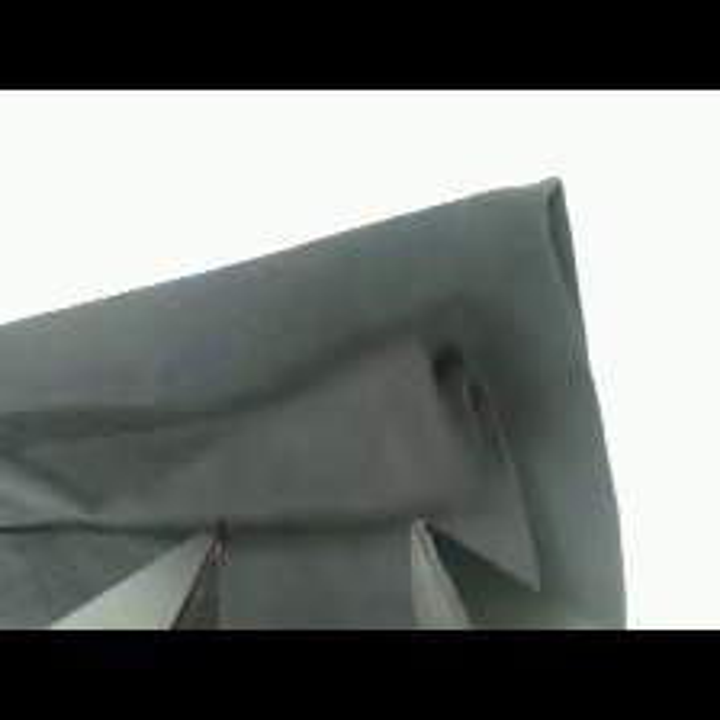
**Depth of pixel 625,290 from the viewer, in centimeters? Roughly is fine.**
17 centimeters

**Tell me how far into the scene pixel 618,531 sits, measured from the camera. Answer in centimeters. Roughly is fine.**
19 centimeters

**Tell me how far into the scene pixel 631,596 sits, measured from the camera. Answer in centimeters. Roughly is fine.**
20 centimeters

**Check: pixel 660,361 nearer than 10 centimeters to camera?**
No

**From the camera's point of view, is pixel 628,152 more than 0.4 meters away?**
No

